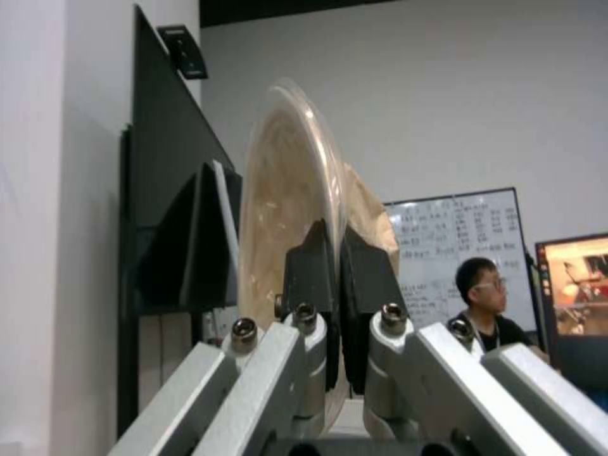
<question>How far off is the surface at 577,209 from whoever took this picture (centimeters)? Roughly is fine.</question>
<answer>Somewhere near 245 cm.</answer>
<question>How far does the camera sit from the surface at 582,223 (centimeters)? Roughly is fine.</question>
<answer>243 cm or so.</answer>
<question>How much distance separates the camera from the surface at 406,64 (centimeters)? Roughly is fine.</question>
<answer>About 273 cm from the camera.</answer>
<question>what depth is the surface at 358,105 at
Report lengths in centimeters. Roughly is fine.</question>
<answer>Roughly 271 cm.</answer>
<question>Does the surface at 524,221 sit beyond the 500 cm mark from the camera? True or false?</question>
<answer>false</answer>
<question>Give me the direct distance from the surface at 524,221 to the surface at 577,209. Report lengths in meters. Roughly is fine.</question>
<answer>My estimate is 0.43 m.</answer>
